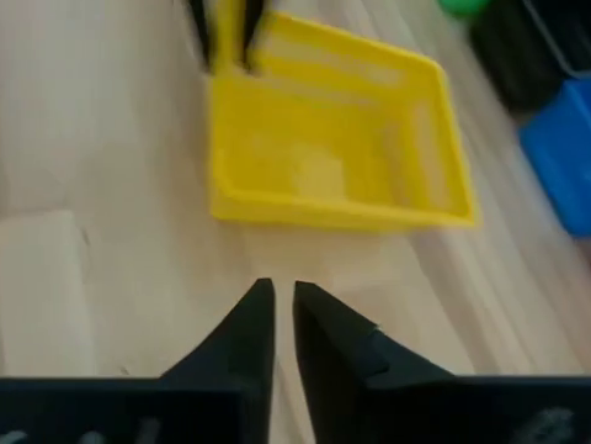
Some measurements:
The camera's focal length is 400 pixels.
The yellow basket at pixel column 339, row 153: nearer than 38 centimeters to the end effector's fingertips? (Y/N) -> Y.
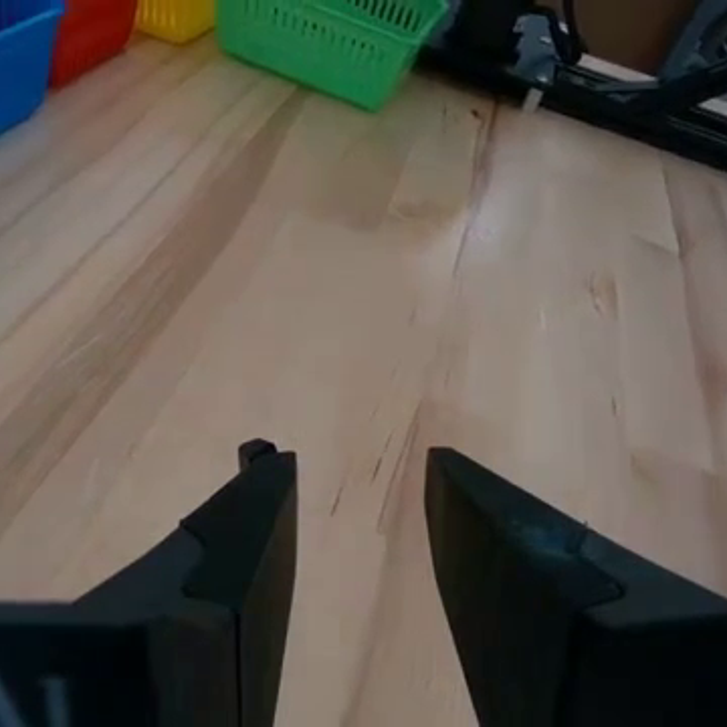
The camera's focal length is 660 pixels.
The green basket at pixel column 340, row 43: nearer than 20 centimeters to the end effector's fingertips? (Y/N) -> N.
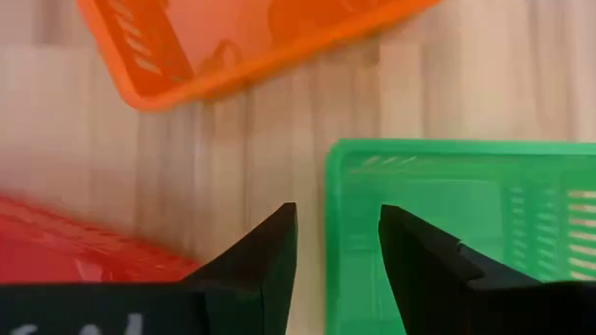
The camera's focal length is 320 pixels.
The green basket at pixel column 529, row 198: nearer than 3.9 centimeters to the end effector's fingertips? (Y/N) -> N.
